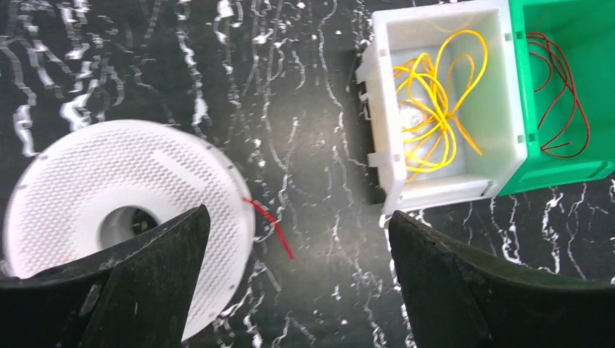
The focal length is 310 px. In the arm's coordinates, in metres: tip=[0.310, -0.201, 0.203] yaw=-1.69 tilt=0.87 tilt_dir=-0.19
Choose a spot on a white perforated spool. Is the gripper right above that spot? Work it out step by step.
White perforated spool: pixel (125, 163)
Where the gripper would land: (285, 191)
Error right in the picture ≈ -0.136 m
Error up in the picture ≈ 0.028 m
Picture right, in the arm's axes = (cos(yaw), sin(yaw)) = (cos(-1.69), sin(-1.69)) = (-0.119, -0.993)
Picture up, in the arm's axes = (-sin(yaw), cos(yaw)) = (0.993, -0.119)
Move = error right × picture right + error up × picture up = -0.136 × (-0.119, -0.993) + 0.028 × (0.993, -0.119) = (0.044, 0.132) m
Target = tip + move = (0.310, -0.201) + (0.044, 0.132) = (0.354, -0.069) m
Distance to move = √(0.044² + 0.132²) = 0.139 m
Lined up (within 0.02 m)? 0.139 ≥ 0.02, so no
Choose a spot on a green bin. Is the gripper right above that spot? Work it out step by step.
Green bin: pixel (575, 22)
Where the gripper would land: (285, 191)
Error right in the picture ≈ 0.298 m
Error up in the picture ≈ 0.176 m
Picture right, in the arm's axes = (cos(yaw), sin(yaw)) = (cos(-1.69), sin(-1.69)) = (-0.119, -0.993)
Picture up, in the arm's axes = (-sin(yaw), cos(yaw)) = (0.993, -0.119)
Move = error right × picture right + error up × picture up = 0.298 × (-0.119, -0.993) + 0.176 × (0.993, -0.119) = (0.139, -0.317) m
Target = tip + move = (0.310, -0.201) + (0.139, -0.317) = (0.449, -0.518) m
Distance to move = √(0.139² + (-0.317)²) = 0.346 m
Lined up (within 0.02 m)? 0.346 ≥ 0.02, so no
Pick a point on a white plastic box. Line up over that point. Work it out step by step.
White plastic box: pixel (413, 29)
Where the gripper would land: (285, 191)
Error right in the picture ≈ 0.114 m
Error up in the picture ≈ 0.151 m
Picture right, in the arm's axes = (cos(yaw), sin(yaw)) = (cos(-1.69), sin(-1.69)) = (-0.119, -0.993)
Picture up, in the arm's axes = (-sin(yaw), cos(yaw)) = (0.993, -0.119)
Move = error right × picture right + error up × picture up = 0.114 × (-0.119, -0.993) + 0.151 × (0.993, -0.119) = (0.136, -0.131) m
Target = tip + move = (0.310, -0.201) + (0.136, -0.131) = (0.446, -0.332) m
Distance to move = √(0.136² + (-0.131)²) = 0.189 m
Lined up to begin with (within 0.02 m)? 0.189 ≥ 0.02, so no
